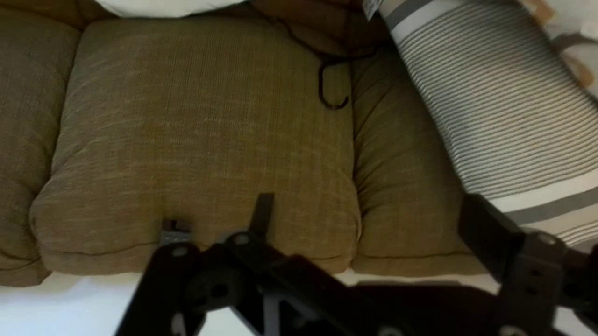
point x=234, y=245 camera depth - 11.1cm
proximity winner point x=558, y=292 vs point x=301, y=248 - point x=558, y=292
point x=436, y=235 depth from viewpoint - 63.8cm
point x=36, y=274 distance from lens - 59.4cm
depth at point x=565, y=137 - 51.1cm
